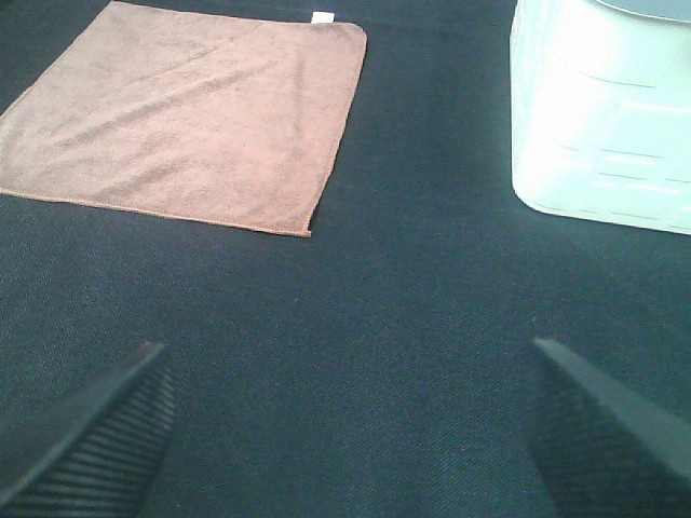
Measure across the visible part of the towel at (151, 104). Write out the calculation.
Physical size ≈ 33.2 cm
Edges: (28, 87), (342, 132)
Size in the image = √((342 − 28)² + (132 − 87)²) = 317 px
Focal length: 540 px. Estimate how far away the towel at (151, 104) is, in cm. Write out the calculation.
Depth = focal length × physical size ÷ size in the image = 540 × 33.2 ÷ 317 = 56.6 cm
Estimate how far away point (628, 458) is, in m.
0.082
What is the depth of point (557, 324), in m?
0.414
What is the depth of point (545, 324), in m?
0.414
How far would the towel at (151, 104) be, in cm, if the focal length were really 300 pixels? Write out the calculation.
Depth = focal length × physical size ÷ size in the image = 300 × 33.2 ÷ 317 = 31.4 cm
